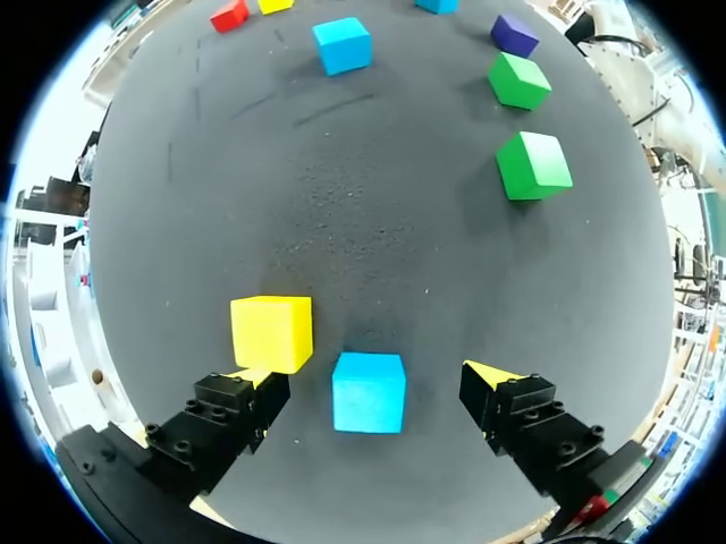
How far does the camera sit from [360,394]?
0.089 metres

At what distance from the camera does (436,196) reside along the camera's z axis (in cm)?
11.7

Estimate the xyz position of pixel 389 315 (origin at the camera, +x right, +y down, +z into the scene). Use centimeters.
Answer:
(0.8, 1.9, 11.9)

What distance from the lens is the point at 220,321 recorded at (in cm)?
12.0

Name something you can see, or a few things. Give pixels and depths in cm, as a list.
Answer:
- small coloured cubes (369, 391): 8.9 cm

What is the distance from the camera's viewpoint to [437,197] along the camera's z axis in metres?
0.117

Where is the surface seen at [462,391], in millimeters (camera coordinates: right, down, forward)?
(43, 56, 101)

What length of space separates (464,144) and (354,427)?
0.516 feet

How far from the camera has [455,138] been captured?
4.56 inches

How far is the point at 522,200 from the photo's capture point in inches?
4.60

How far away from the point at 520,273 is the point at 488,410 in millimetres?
80

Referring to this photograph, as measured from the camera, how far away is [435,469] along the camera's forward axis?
123 mm

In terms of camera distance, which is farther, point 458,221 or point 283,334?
point 458,221

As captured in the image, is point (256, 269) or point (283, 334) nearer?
point (283, 334)

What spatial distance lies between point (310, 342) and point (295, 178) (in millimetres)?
87

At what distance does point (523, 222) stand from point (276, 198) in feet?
0.462

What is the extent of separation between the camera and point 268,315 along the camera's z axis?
90 millimetres
